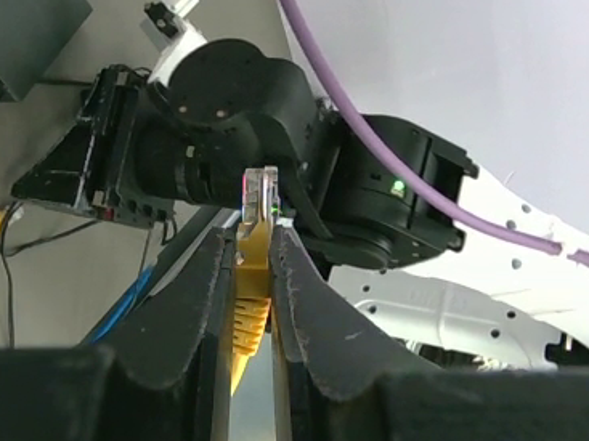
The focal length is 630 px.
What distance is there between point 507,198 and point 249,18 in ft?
1.360

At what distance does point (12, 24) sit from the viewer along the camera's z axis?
0.404 meters

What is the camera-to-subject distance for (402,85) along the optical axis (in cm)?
79.6

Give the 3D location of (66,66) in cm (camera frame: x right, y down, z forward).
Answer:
(-18.2, -12.2, 47.8)

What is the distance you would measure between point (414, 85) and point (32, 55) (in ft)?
1.643

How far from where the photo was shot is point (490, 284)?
38.5 cm

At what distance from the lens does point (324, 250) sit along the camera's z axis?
374 mm

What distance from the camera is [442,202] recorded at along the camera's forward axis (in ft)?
1.123

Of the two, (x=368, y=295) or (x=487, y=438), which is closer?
(x=487, y=438)

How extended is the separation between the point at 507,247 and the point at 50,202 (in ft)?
0.951

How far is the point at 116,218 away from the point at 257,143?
0.131 metres

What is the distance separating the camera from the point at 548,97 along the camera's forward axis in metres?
0.723

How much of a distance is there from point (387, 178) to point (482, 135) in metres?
0.489

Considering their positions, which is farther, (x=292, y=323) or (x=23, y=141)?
(x=23, y=141)

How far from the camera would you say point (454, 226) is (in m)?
0.360

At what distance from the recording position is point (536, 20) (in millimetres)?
668

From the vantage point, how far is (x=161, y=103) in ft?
1.294

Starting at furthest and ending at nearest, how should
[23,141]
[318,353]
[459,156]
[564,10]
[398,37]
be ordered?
1. [398,37]
2. [564,10]
3. [23,141]
4. [459,156]
5. [318,353]

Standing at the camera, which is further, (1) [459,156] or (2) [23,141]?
(2) [23,141]

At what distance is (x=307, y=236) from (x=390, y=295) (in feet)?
0.643

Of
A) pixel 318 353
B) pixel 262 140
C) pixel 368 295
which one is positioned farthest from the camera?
pixel 368 295

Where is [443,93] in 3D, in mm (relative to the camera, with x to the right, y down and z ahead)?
(184, -158, 779)

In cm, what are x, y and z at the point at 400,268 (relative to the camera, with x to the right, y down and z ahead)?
(6.2, 2.8, 38.0)
